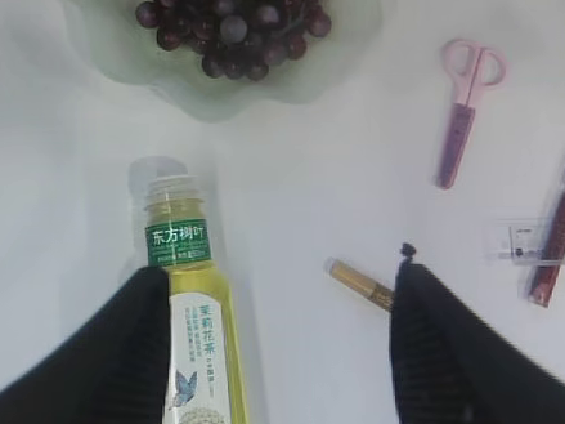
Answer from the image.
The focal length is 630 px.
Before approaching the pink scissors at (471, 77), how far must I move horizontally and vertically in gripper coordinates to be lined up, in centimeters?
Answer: Go 15.6 centimeters right and 6.0 centimeters down.
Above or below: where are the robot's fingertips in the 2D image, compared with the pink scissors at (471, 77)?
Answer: In the 2D image, the robot's fingertips are below the pink scissors at (471, 77).
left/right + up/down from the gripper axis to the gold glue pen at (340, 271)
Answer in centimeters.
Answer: Move the gripper 4.6 centimeters right and 17.7 centimeters down.
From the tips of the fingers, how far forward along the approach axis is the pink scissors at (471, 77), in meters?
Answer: The pink scissors at (471, 77) is 0.394 meters ahead.
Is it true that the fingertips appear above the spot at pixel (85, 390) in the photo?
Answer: Yes.
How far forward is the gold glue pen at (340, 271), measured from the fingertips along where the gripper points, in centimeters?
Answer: 29.3 centimeters or so.
